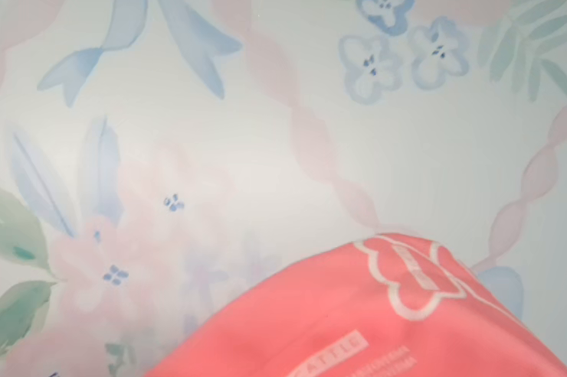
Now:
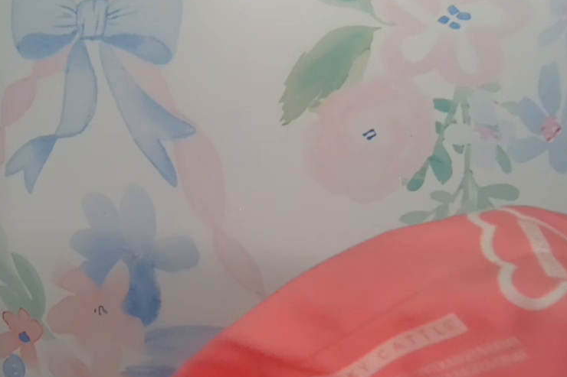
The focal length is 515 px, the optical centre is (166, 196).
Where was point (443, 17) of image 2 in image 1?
[106, 275]
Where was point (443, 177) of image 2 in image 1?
out of view
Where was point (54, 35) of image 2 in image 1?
out of view
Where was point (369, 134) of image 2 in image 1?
out of view
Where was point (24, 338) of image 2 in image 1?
out of view
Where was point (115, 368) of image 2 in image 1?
out of view
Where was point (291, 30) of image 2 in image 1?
out of view
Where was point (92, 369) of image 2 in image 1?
out of view
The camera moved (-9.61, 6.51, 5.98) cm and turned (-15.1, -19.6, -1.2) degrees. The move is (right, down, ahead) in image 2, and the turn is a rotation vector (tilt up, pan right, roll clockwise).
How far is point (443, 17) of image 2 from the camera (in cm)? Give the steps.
Match in image 1: (106, 275)
Lens distortion: small, but non-square pixels can throw off triangulation
Depth ~ 35.8 cm
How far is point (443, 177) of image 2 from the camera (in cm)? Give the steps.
Match in image 1: out of view, so can't triangulate
Depth ~ 37.7 cm
